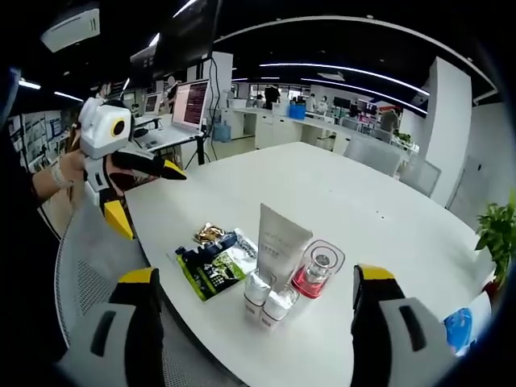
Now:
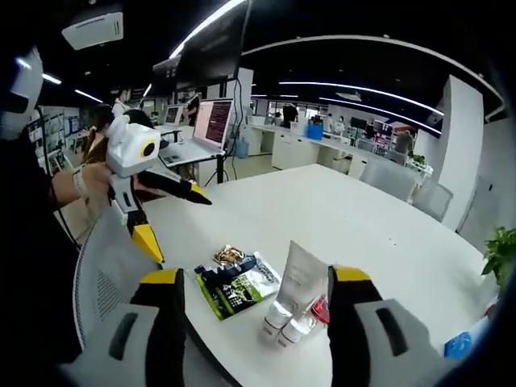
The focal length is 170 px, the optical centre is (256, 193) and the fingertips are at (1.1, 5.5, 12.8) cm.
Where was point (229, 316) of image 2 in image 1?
[212, 296]
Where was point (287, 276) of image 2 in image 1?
[262, 246]
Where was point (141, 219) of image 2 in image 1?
[112, 196]
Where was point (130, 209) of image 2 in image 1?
[101, 187]
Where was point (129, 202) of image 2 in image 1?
[100, 182]
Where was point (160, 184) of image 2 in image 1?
[133, 164]
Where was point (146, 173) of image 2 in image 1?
[119, 154]
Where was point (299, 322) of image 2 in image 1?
[280, 296]
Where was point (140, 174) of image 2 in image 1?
[113, 155]
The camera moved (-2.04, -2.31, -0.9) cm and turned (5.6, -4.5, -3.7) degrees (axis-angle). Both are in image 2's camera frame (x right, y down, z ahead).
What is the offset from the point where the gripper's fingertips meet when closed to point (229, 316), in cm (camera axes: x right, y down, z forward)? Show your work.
In image 1: (212, 296)
Lens distortion: too large to triangulate
Estimated depth ≈ 23.7 cm
Right of the camera ≈ -4.7 cm
Down from the camera ≈ 21.4 cm
Offset = (right, down, depth) − fingertips = (-4.7, 21.4, 23.7) − (1.1, 5.5, 12.8) = (-5.8, 15.9, 10.9) cm
If I closed now, would that point be between the fingertips? no
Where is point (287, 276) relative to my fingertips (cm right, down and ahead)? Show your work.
In image 1: (262, 246)
Lens distortion: too large to triangulate
Estimated depth ≈ 18.0 cm
Right of the camera ≈ 3.7 cm
Down from the camera ≈ 9.8 cm
Offset = (right, down, depth) − fingertips = (3.7, 9.8, 18.0) − (1.1, 5.5, 12.8) = (2.6, 4.3, 5.2) cm
If I closed now, would that point be between the fingertips? no
